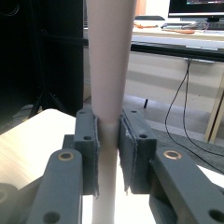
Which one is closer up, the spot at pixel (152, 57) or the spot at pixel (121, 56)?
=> spot at pixel (121, 56)
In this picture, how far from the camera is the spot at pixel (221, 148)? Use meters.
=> 1.55
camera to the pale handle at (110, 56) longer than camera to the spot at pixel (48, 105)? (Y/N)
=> N
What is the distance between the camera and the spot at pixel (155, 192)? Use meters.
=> 0.08
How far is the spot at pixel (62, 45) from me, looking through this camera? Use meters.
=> 1.45
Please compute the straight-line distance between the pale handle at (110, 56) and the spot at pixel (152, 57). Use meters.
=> 1.49
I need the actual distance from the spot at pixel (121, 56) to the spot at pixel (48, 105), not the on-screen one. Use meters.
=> 1.68
